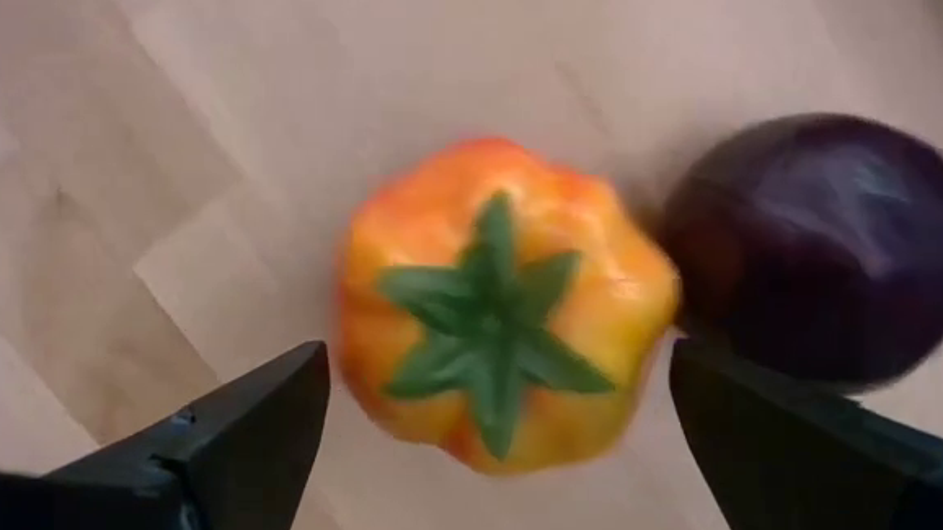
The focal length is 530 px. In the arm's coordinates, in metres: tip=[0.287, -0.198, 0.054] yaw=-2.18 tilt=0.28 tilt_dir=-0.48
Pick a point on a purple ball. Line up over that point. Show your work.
Purple ball: at (829, 245)
Spot straight below the gripper: (495, 375)
Offset right in the picture ~ 0.069 m
Offset up in the picture ~ 0.026 m
Picture right, in the arm's axes = (cos(yaw), sin(yaw)) = (cos(-2.18), sin(-2.18)) = (-0.572, -0.820)
Picture up, in the arm's axes = (-sin(yaw), cos(yaw)) = (0.820, -0.572)
Move = offset right * picture right + offset up * picture up = 0.069 * (-0.572, -0.820) + 0.026 * (0.820, -0.572) = (-0.018, -0.071) m
Target = tip + move = (0.287, -0.198) + (-0.018, -0.071) = (0.269, -0.269) m
Length of the move = sqrt((-0.018)**2 + (-0.071)**2) = 0.073 m
Lined up before the move (within 0.02 m)? 0.073 >= 0.02, so no
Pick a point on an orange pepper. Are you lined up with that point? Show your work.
Orange pepper: at (493, 302)
Spot straight below the gripper: (495, 375)
Offset right in the picture ~ -0.001 m
Offset up in the picture ~ 0.015 m
Picture right, in the arm's axes = (cos(yaw), sin(yaw)) = (cos(-2.18), sin(-2.18)) = (-0.572, -0.820)
Picture up, in the arm's axes = (-sin(yaw), cos(yaw)) = (0.820, -0.572)
Move = offset right * picture right + offset up * picture up = -0.001 * (-0.572, -0.820) + 0.015 * (0.820, -0.572) = (0.013, -0.008) m
Target = tip + move = (0.287, -0.198) + (0.013, -0.008) = (0.300, -0.206) m
Length of the move = sqrt(0.013**2 + (-0.008)**2) = 0.015 m
Lined up (within 0.02 m)? 0.015 < 0.02, so yes
